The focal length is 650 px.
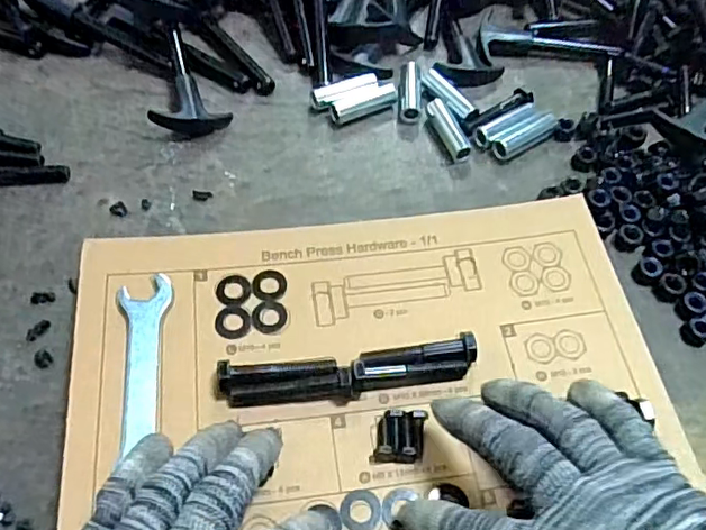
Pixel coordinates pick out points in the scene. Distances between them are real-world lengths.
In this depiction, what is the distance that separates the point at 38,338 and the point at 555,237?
0.307 metres

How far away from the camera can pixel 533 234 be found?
1.281 ft

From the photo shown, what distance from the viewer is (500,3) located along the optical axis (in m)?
0.568

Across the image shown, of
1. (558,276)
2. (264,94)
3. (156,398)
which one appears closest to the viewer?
(156,398)

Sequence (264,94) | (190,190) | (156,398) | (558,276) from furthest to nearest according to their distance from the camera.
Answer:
(264,94) > (190,190) > (558,276) > (156,398)

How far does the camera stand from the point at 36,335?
0.370 metres

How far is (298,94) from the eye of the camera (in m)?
0.496

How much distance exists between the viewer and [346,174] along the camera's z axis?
17.76 inches

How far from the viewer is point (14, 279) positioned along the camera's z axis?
0.393 m

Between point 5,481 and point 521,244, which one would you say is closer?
point 5,481

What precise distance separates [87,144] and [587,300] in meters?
0.350

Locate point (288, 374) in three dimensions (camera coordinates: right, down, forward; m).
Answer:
(-0.033, 0.055, 0.328)

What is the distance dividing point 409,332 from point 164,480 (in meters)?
0.153

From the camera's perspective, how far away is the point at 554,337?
355 mm

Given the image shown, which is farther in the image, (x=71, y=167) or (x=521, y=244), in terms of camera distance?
(x=71, y=167)

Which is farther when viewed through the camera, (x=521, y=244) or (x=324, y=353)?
(x=521, y=244)

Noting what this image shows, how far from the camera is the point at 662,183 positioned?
17.16 inches

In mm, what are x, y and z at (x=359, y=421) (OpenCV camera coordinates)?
(3, 79, 326)

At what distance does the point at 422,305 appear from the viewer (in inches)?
14.38

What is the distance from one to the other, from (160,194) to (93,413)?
0.549ft

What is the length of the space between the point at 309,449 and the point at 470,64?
0.326 metres

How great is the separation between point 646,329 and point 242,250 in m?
0.249

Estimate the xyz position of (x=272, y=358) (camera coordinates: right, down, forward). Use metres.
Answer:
(-0.043, 0.050, 0.344)
